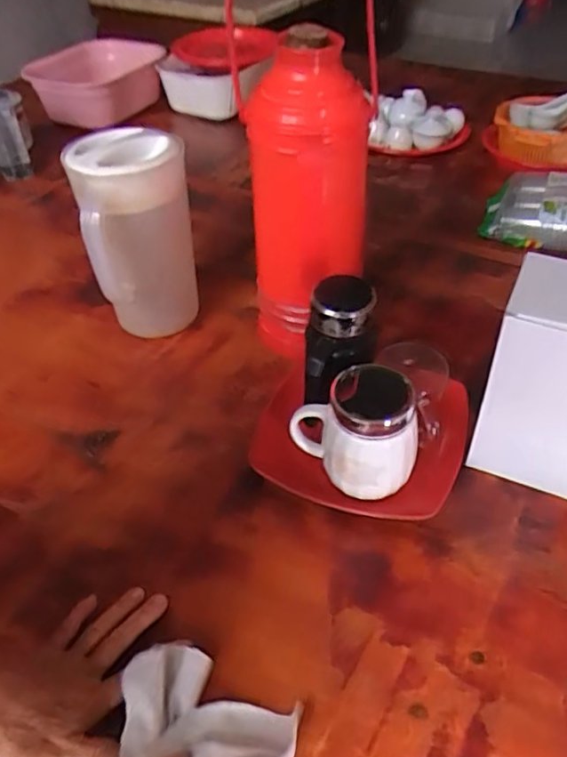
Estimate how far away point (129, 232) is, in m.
0.659
